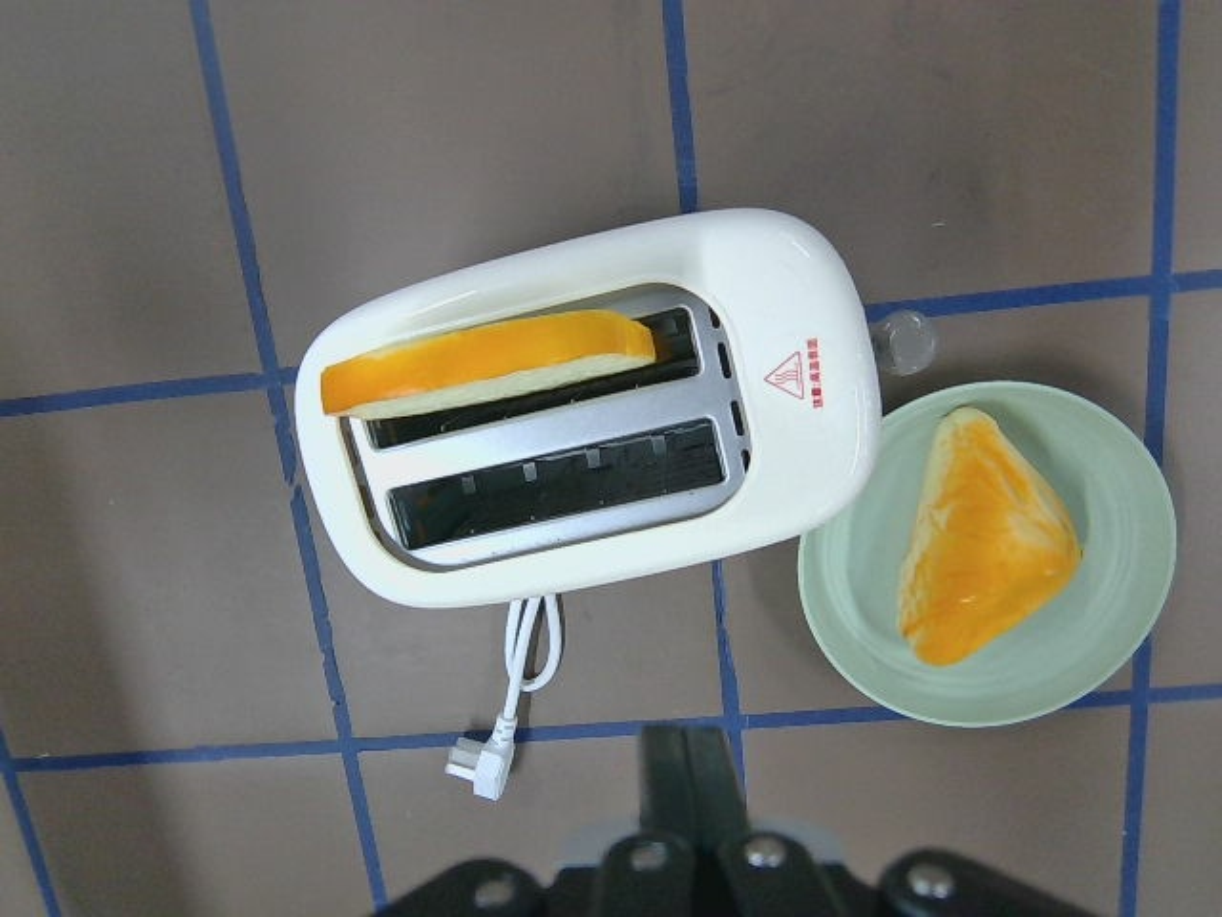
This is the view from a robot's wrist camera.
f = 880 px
What's the toaster located at (718, 449)'s width? Answer: Close to 12.8 cm.
Estimate depth: the toaster located at (718, 449). Answer: Somewhere near 33.0 cm.
What's the physical length of the toaster located at (718, 449)? Answer: 21.8 cm end to end.
